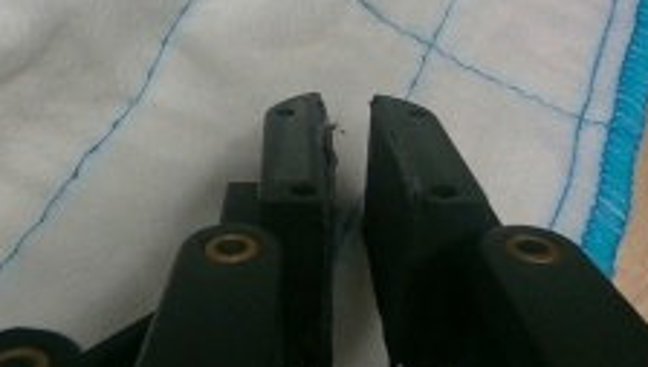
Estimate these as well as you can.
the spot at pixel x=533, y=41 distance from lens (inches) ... 5.4
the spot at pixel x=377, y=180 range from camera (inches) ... 3.6
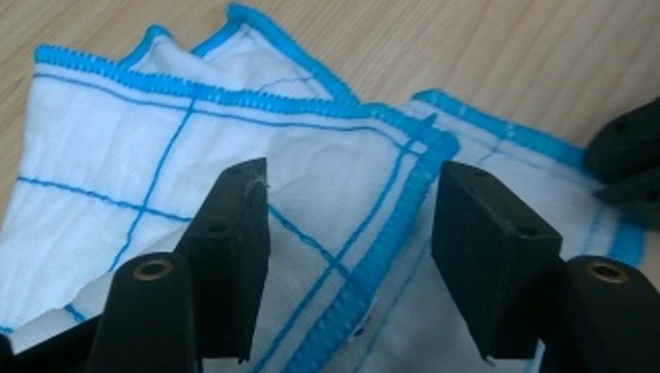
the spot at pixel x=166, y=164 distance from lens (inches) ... 5.6
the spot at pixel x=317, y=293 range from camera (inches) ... 3.9
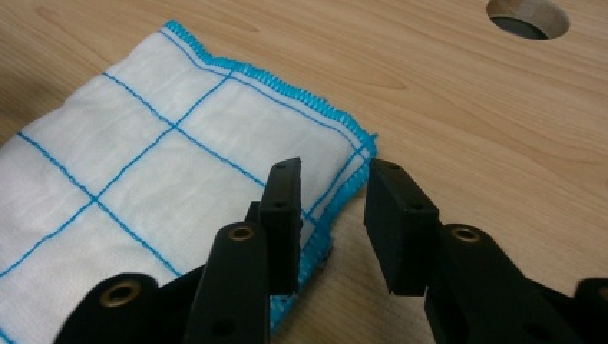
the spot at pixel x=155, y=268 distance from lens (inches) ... 4.6
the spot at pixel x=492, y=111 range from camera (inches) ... 6.3
